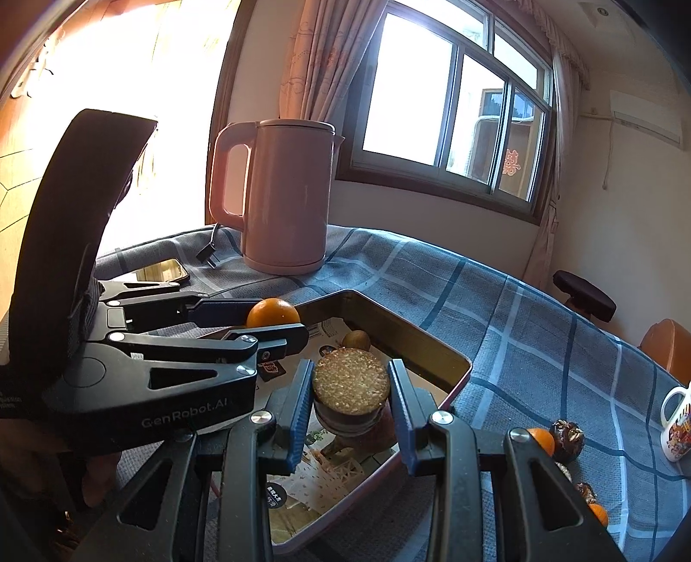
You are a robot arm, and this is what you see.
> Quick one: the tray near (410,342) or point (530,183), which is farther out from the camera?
point (530,183)
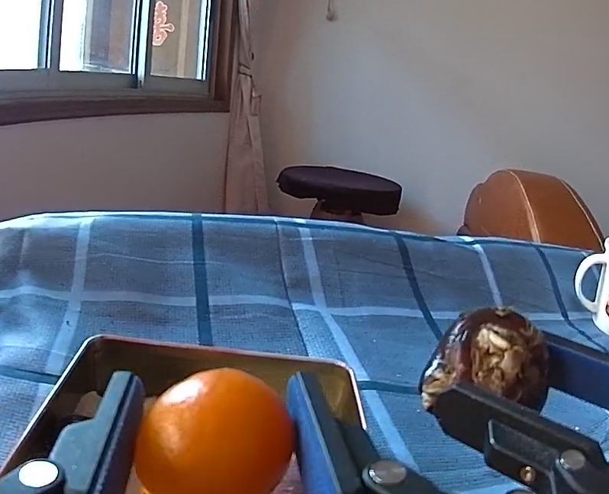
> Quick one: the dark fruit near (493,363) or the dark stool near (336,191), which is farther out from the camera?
the dark stool
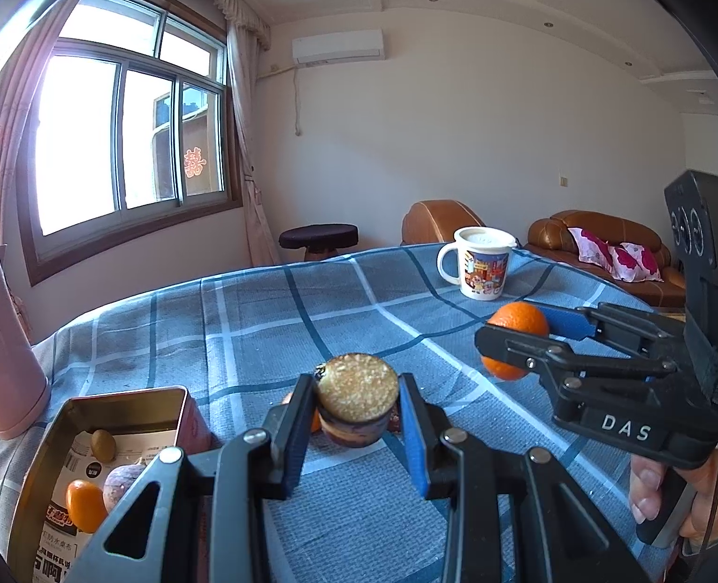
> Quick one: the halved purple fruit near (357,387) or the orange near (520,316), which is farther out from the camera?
the orange
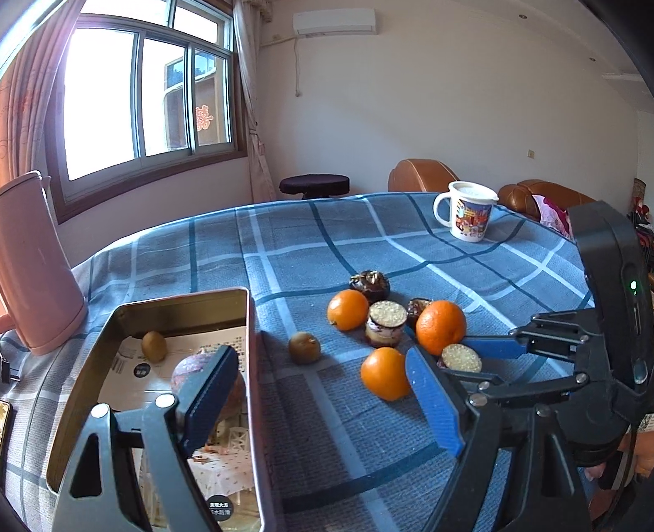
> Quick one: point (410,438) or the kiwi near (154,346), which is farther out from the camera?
the kiwi near (154,346)
